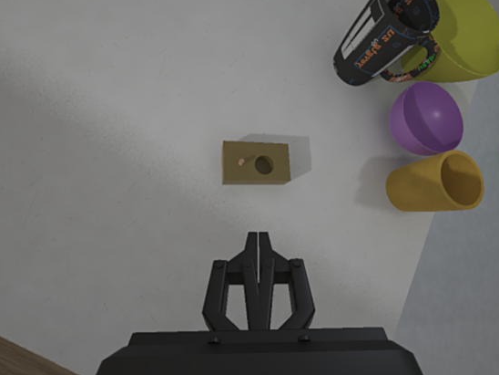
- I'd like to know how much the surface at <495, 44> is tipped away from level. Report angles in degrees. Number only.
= 72
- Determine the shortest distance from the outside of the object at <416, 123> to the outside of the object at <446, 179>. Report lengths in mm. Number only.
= 7
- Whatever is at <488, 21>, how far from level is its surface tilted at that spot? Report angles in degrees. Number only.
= 74
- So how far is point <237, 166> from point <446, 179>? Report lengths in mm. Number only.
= 255
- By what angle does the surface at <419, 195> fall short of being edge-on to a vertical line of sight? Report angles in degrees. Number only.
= 2
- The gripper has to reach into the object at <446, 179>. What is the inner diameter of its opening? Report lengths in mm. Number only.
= 55
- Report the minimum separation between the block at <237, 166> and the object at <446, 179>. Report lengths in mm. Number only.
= 140
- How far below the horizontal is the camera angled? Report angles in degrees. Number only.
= 75
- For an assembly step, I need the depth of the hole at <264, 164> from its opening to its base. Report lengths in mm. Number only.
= 13
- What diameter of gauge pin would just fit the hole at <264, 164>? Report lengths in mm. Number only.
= 21
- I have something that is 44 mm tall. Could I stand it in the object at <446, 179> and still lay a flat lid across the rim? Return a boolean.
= true
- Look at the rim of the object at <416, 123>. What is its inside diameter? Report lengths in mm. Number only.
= 93
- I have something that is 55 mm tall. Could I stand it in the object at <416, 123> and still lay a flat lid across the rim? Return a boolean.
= false
